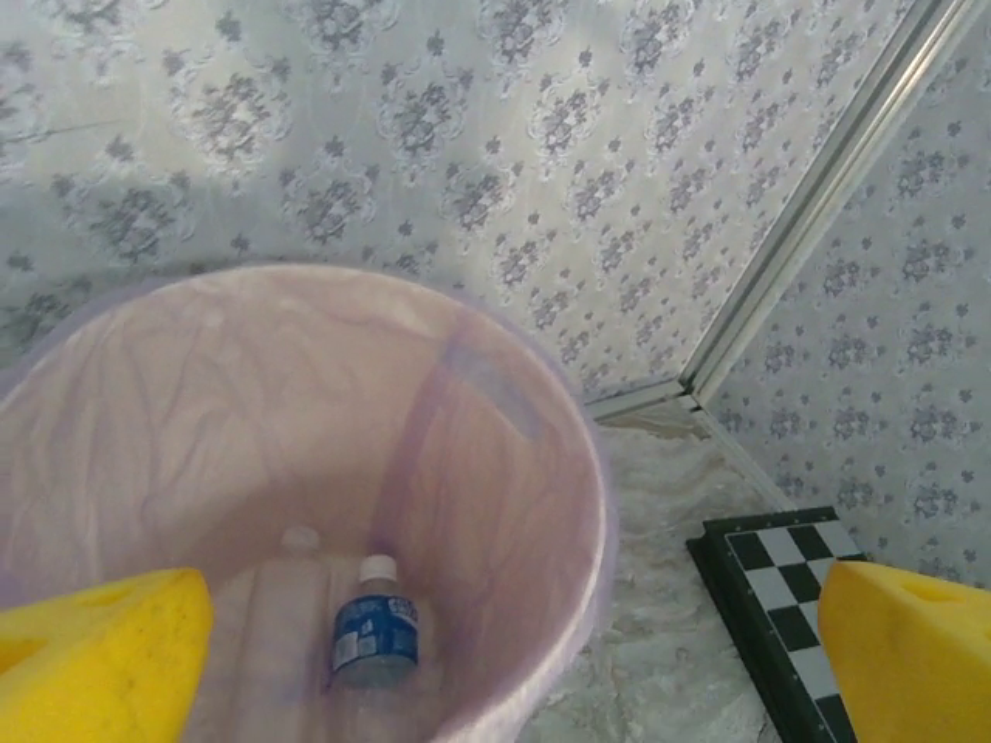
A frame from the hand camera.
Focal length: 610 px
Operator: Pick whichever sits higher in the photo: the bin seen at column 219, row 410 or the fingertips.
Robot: In the photo, the bin seen at column 219, row 410 appears higher than the fingertips.
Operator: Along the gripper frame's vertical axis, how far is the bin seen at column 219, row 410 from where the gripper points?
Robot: Shift 0.113 meters down.
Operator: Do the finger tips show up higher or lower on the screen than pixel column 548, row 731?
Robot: In the image, the finger tips appear higher than pixel column 548, row 731.
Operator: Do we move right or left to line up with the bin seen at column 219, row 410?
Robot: It's left for the bin seen at column 219, row 410.
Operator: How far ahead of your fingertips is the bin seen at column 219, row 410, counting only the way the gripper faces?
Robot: 0.260 meters.
